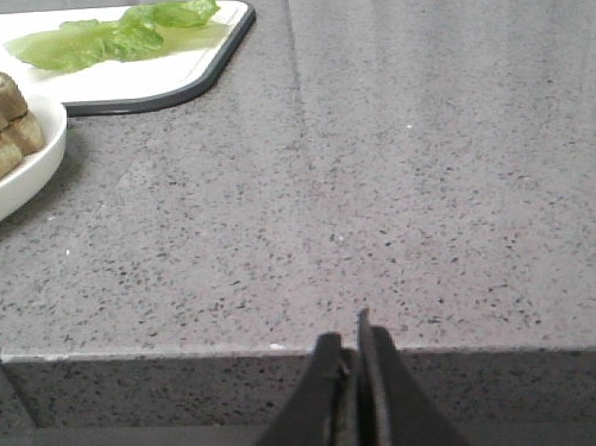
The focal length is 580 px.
Q1. The plate at column 26, row 182 within 90 millimetres of the fingers' ends? True or false?
A1. False.

